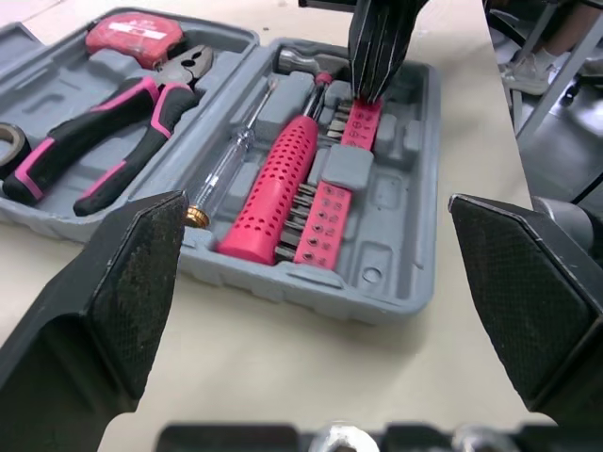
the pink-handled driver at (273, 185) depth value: 170 millimetres
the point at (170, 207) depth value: 85 millimetres
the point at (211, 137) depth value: 184 millimetres
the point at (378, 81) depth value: 205 millimetres
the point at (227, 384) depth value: 125 millimetres
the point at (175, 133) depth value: 184 millimetres
